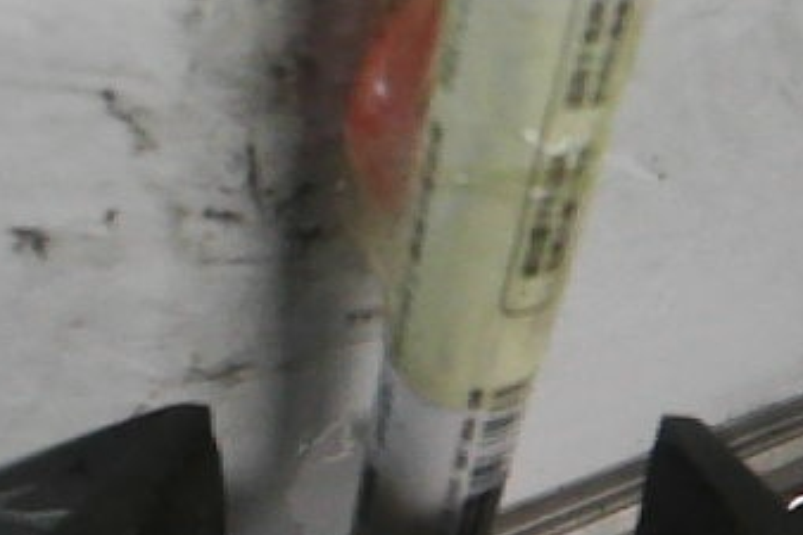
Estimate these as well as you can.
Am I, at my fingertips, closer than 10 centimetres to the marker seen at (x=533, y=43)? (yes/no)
Yes.
